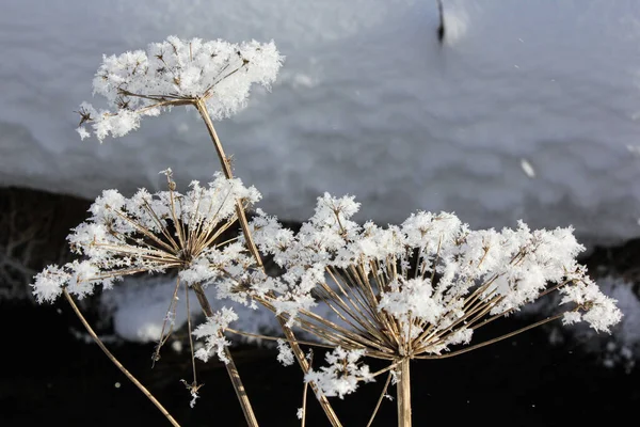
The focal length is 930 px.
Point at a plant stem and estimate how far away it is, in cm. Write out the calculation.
Location: (229, 176)
Opposite edges: (200, 99), (259, 266)
Size in the image = √((259 − 200)² + (266 − 99)²) = 177 px
True size ≈ 7.0 cm
Distance from the camera = focal length × true size / size in the image = 930 × 7.0 / 177 = 36.8 cm
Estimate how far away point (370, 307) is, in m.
0.362
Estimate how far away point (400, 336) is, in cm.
34.9
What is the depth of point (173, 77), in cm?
35.3
